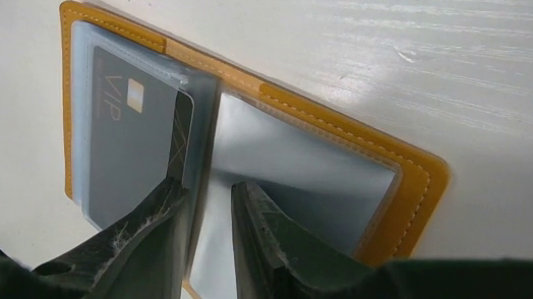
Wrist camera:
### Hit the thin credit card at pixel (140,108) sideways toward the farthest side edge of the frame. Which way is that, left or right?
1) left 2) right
2

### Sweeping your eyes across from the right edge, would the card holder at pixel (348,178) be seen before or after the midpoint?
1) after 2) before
2

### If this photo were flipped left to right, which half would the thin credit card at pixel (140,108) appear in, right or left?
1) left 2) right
2

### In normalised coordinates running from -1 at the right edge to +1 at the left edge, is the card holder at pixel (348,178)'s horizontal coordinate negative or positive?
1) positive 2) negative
2

